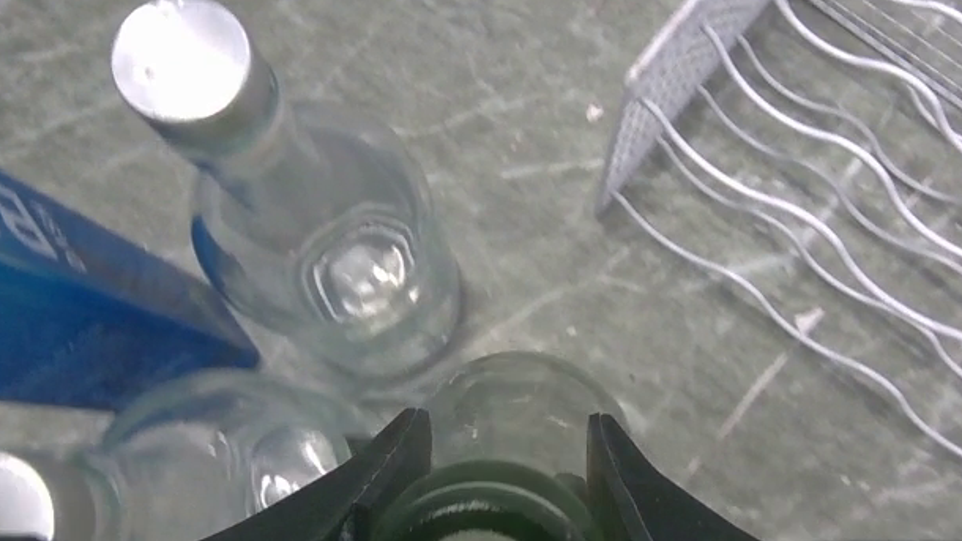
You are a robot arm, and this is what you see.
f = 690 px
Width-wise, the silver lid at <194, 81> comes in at 3.1 centimeters.
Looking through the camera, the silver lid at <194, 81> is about 15.8 centimeters away.
